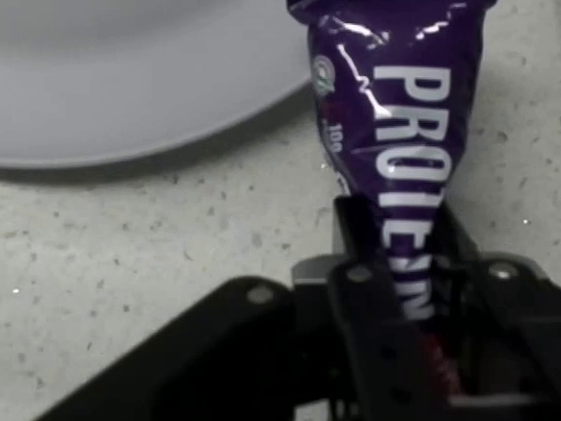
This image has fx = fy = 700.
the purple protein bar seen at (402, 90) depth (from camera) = 14.4cm
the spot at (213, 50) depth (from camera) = 19.6cm
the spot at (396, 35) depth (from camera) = 14.3cm
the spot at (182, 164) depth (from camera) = 21.0cm
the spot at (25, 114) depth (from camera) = 19.5cm
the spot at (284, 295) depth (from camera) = 12.2cm
